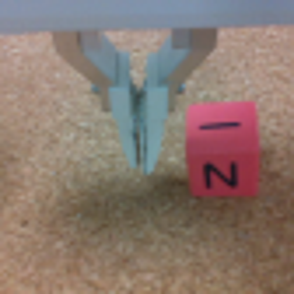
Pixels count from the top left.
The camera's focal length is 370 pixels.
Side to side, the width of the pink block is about 3.2 cm.
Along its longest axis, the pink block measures 4.7 cm.
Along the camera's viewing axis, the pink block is 17.4 cm out.
